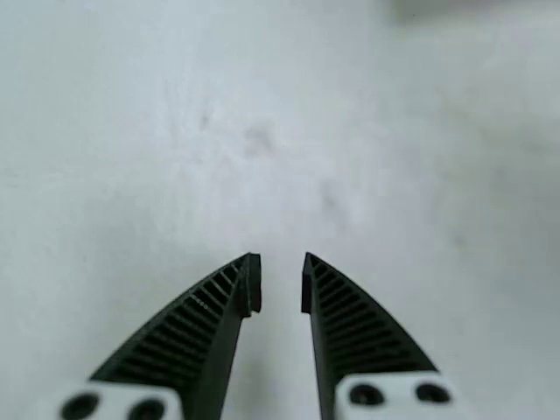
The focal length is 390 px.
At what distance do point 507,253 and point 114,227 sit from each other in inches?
7.11

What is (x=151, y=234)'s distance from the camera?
0.197 metres

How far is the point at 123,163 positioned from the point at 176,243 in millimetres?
60

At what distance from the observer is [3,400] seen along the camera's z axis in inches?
7.24

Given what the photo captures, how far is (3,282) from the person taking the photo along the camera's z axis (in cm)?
20.7

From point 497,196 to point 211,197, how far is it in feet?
0.420

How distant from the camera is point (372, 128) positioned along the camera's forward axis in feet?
0.617

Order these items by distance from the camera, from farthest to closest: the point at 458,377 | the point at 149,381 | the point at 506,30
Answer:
the point at 506,30 > the point at 458,377 > the point at 149,381

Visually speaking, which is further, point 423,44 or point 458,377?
point 423,44

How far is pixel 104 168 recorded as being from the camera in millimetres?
218

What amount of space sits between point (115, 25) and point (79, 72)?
39mm

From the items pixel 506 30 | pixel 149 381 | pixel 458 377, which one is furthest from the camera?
pixel 506 30

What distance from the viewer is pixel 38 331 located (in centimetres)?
19.3

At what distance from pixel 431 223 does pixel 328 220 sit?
43 mm

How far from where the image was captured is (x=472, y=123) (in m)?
0.177

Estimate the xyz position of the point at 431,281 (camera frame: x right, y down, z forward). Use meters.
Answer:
(0.060, 0.029, 0.158)

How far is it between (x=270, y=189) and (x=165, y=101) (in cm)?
8.7

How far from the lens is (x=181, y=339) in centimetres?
9.3

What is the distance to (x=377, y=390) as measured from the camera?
0.071m

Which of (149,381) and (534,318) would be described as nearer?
(149,381)

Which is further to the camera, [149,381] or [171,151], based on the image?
[171,151]

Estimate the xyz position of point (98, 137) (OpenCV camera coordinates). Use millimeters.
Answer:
(-104, -41, 227)

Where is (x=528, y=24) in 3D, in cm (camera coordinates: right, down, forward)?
(11.8, -8.8, 18.8)
